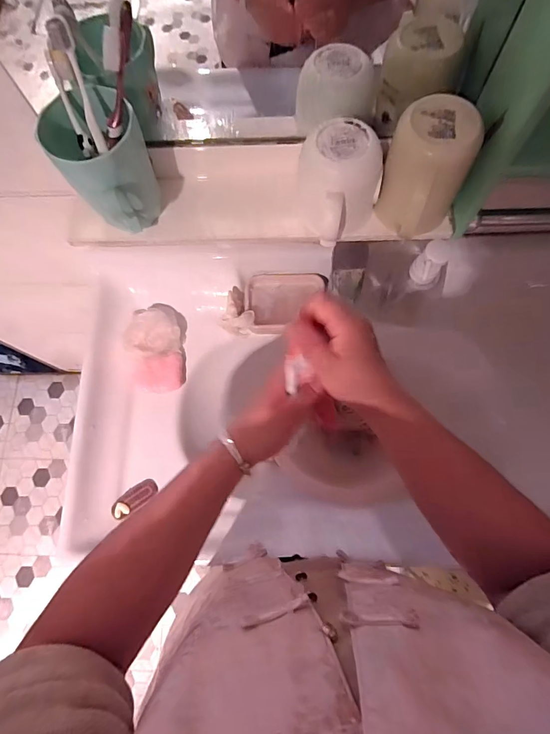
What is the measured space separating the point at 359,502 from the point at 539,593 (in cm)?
30.7

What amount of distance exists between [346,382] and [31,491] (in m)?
1.38

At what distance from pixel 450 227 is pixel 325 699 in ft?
1.46

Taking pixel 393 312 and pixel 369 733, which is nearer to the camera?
pixel 369 733

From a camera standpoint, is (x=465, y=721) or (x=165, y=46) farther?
(x=165, y=46)

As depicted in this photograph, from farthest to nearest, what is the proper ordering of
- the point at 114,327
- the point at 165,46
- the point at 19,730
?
the point at 165,46 > the point at 114,327 > the point at 19,730

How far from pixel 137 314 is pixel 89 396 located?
0.15 m

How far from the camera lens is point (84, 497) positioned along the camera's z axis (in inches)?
21.92

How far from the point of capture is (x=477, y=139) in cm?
34.2

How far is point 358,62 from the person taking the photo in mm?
396

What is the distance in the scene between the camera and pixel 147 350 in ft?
2.01

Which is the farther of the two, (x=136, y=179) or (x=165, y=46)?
(x=165, y=46)

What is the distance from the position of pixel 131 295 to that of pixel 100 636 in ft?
1.66

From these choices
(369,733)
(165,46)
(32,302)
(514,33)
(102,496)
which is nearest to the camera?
(369,733)

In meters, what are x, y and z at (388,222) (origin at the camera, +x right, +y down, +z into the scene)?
(0.125, -0.158, 0.421)

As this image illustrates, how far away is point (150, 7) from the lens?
201.5cm

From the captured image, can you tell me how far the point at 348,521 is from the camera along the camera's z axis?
0.56m

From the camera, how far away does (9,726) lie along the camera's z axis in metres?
0.20

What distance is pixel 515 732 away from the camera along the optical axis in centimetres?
16.8

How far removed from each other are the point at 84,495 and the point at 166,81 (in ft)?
2.84

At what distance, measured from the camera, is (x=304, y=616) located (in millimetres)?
239

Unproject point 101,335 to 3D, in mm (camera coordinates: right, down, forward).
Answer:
(-288, -52, 635)

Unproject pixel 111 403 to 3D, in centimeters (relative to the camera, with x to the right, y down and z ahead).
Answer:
(-25.8, 5.7, 60.3)
